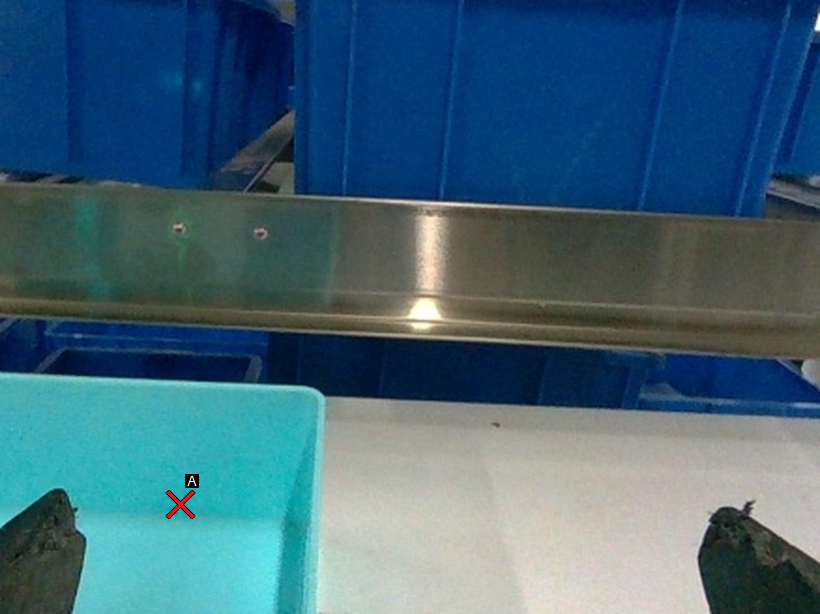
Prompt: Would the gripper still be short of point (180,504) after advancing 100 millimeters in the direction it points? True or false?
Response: true

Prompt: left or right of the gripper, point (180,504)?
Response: left

